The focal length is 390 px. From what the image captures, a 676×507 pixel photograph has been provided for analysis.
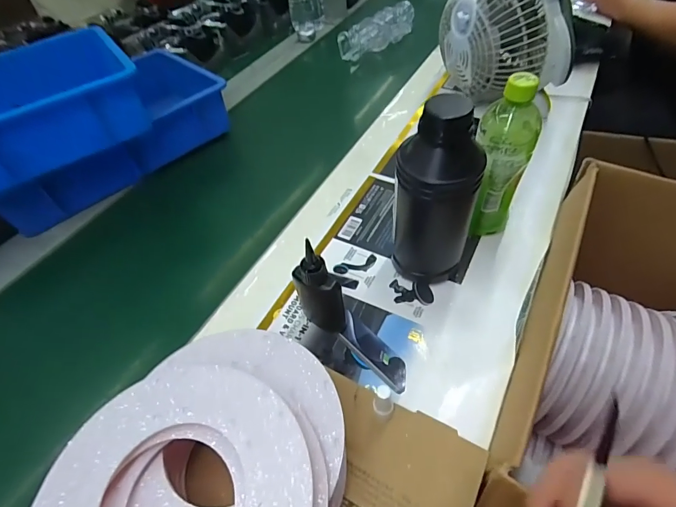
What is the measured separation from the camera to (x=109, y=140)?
0.55 m

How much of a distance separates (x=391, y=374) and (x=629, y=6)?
979mm

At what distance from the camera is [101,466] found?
11.41 inches

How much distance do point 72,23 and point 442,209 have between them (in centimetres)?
133.7

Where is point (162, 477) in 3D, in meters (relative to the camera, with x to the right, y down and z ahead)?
(-0.141, 0.179, 0.311)

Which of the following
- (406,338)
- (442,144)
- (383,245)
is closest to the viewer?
(442,144)

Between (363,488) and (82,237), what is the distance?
55.5cm

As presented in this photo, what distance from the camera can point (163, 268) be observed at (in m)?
0.77

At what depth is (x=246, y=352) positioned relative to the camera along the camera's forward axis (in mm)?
369

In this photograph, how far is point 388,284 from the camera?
49.3cm

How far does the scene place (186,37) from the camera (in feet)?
2.85

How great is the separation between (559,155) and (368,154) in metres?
0.31

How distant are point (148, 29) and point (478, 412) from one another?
104.8 centimetres

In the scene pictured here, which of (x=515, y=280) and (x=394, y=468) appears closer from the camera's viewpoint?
(x=394, y=468)

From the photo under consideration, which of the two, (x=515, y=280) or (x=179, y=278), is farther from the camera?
(x=179, y=278)

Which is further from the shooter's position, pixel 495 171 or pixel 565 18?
pixel 565 18

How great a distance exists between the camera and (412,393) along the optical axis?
40.2 centimetres

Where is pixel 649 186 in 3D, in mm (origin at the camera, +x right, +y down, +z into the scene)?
(401, -86, 498)

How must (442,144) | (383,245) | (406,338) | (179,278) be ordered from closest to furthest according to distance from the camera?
1. (442,144)
2. (406,338)
3. (383,245)
4. (179,278)

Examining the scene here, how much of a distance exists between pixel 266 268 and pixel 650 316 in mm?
463

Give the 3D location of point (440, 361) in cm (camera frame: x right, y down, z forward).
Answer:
(11.1, 11.7, 42.0)

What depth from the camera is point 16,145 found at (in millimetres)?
500

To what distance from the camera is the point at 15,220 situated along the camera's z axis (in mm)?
565
